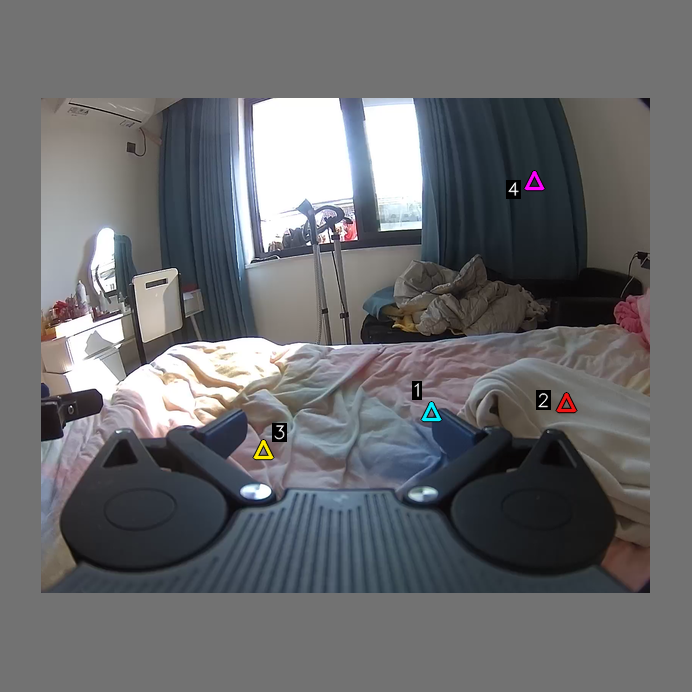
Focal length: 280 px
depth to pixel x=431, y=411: 15.5 inches
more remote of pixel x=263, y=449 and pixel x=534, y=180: pixel x=534, y=180
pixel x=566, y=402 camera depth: 10.0 inches
